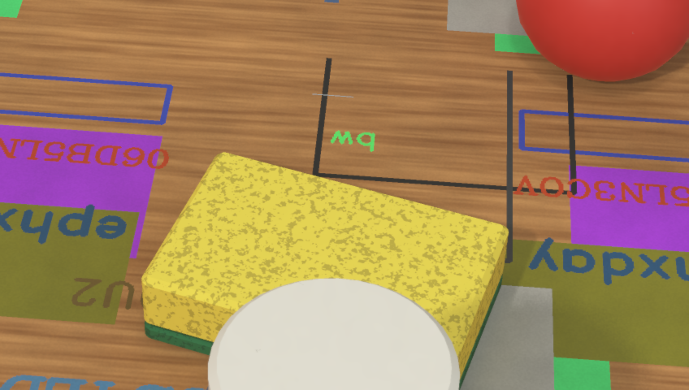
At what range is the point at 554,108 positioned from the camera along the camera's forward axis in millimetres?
667

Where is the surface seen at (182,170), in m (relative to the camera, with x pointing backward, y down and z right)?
(-0.635, -0.009, -0.058)

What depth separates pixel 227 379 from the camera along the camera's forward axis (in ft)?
1.287

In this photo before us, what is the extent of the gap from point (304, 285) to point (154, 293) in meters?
0.154

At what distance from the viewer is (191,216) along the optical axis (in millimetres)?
579

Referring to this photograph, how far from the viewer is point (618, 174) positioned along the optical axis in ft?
2.104

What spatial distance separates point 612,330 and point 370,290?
0.192m

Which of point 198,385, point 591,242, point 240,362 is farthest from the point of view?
point 591,242

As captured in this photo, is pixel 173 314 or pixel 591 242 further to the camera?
pixel 591 242

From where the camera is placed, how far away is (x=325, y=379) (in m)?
0.393

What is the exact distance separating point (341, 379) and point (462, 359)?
163 mm

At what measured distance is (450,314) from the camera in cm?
55.1

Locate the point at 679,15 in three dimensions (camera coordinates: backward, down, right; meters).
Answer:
(-0.644, -0.065, 0.121)

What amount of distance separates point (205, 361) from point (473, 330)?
0.086 metres

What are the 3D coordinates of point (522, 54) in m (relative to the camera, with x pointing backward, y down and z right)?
(-0.690, -0.054, 0.069)

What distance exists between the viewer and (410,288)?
1.832 feet

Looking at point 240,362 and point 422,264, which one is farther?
point 422,264

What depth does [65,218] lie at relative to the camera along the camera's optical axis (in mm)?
615

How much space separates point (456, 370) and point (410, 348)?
1.1 centimetres

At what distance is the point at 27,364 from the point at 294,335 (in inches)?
7.40

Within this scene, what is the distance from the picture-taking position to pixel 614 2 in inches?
24.98

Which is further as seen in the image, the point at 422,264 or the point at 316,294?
the point at 422,264

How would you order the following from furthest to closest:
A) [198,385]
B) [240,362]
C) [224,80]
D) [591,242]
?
[224,80]
[591,242]
[198,385]
[240,362]
